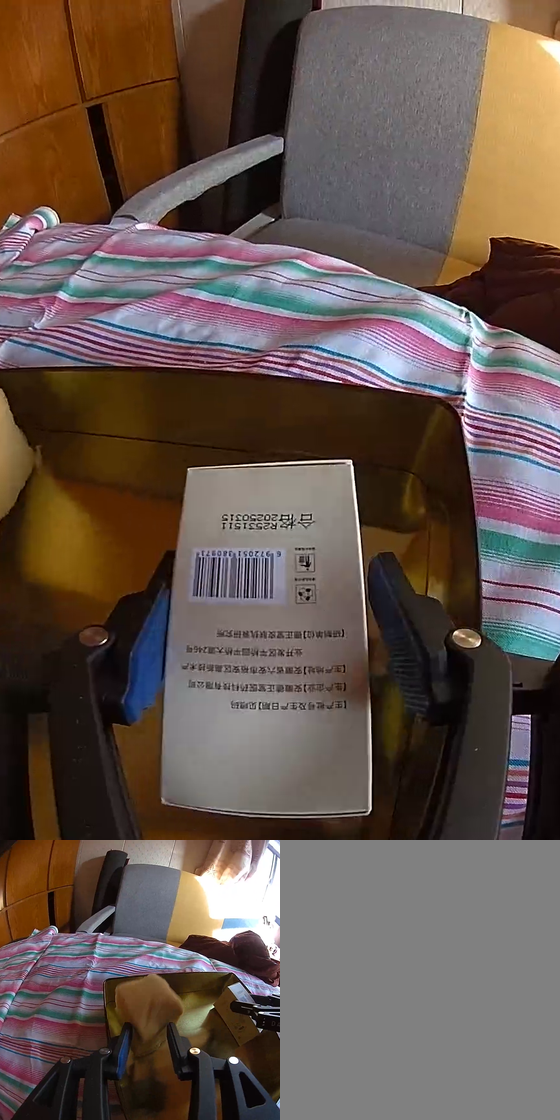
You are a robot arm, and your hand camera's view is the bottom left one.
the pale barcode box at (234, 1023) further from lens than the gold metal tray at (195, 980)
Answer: No
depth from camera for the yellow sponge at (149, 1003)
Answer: 12.3 centimetres
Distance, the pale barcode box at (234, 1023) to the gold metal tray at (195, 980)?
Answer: 10.6 centimetres
